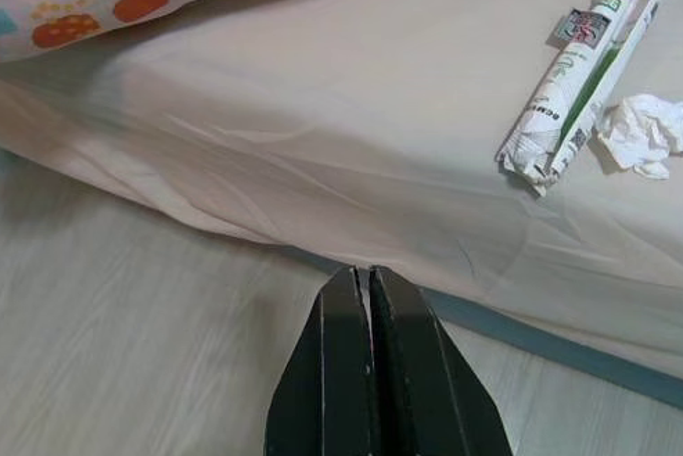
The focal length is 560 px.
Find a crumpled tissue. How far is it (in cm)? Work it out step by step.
Pixel: (650, 133)
Edge pixels: (642, 175), (658, 97)
Span in the image = √((658 - 642)² + (175 - 97)²) = 80 px
Real span ≈ 4.3 cm
Distance from the camera = focal length × real span / span in the image = 560 × 4.3 / 80 = 30.1 cm
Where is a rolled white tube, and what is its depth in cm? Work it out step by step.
Pixel: (578, 79)
Edge pixels: (549, 66), (608, 98)
Span in the image = √((608 - 549)² + (98 - 66)²) = 67 px
Real span ≈ 3.5 cm
Distance from the camera = focal length × real span / span in the image = 560 × 3.5 / 67 = 29.3 cm
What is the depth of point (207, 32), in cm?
34.7
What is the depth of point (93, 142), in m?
0.502
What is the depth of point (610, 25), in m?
0.306
